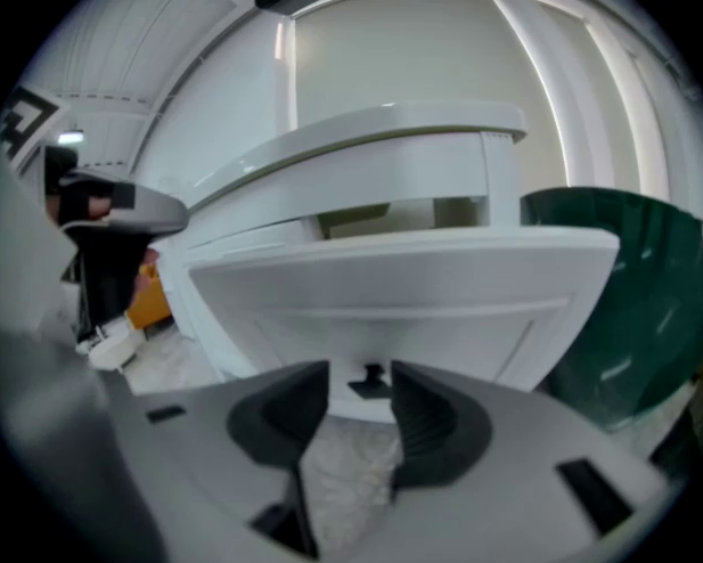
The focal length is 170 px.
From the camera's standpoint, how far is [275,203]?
0.276 metres

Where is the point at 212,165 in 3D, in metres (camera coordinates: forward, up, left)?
(0.830, 0.774, 0.944)

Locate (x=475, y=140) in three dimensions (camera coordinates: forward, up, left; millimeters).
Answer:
(156, 189, -166)

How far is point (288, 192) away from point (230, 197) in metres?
0.162

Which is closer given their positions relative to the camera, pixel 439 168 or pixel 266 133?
pixel 439 168

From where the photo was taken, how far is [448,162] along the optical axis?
180mm

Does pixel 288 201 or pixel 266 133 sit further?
pixel 266 133

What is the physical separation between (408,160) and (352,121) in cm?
9.7

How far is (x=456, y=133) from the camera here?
161 mm

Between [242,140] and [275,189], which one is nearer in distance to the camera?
[275,189]

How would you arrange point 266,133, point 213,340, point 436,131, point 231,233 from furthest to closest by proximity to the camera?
point 266,133 → point 213,340 → point 231,233 → point 436,131

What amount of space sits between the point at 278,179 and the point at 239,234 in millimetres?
152

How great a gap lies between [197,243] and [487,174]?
659 mm

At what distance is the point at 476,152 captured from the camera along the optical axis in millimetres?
161

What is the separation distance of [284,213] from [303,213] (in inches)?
1.60

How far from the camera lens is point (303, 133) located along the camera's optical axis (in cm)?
20.7

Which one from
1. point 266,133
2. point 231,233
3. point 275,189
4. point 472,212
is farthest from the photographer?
point 266,133

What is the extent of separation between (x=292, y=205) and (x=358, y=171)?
0.408 ft

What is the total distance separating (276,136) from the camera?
66.1cm

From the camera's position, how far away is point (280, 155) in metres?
0.226

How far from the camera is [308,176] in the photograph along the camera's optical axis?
0.795ft

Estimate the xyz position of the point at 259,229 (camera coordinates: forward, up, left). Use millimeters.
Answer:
(306, 102, 182)

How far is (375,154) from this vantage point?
204mm
